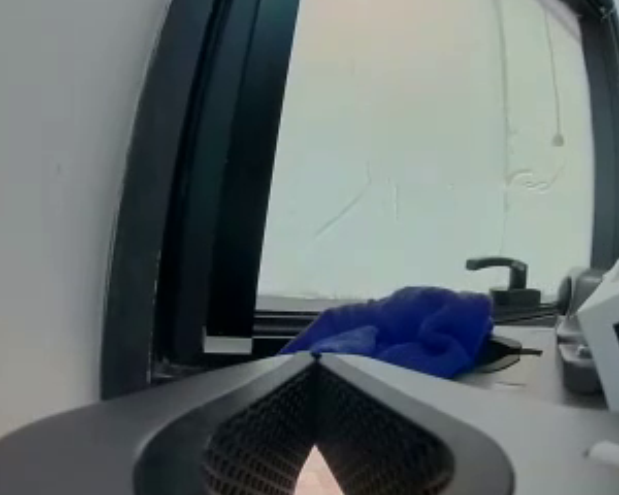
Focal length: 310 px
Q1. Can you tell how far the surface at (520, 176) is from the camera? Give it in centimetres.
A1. 46.2 centimetres

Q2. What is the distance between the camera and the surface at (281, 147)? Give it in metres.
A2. 0.310 metres

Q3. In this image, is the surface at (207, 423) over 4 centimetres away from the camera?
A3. yes

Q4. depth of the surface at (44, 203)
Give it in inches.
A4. 5.5 inches

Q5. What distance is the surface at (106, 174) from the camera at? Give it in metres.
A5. 0.161 metres

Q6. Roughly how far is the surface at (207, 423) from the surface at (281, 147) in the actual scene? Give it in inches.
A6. 11.1 inches

